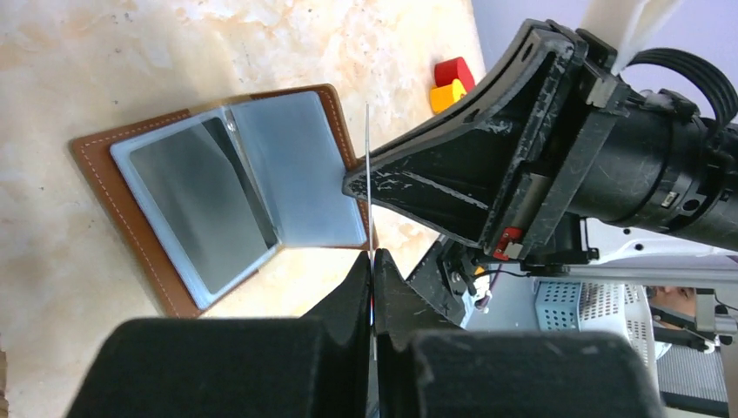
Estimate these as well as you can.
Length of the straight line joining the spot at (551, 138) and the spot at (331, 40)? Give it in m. 0.223 m
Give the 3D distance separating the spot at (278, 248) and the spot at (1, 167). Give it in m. 0.143 m
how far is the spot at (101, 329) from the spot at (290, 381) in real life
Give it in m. 0.187 m
